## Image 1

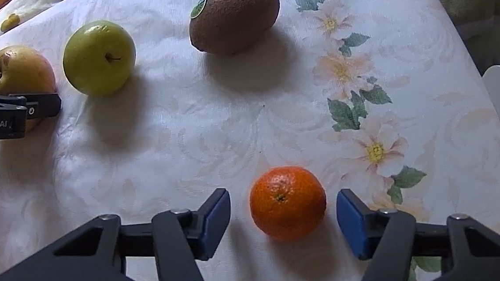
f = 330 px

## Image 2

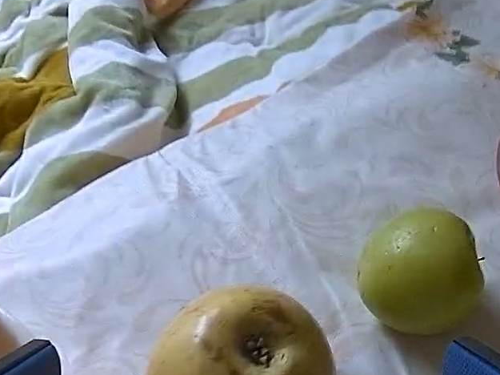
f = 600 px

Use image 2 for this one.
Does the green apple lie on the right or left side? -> right
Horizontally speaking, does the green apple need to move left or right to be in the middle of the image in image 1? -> right
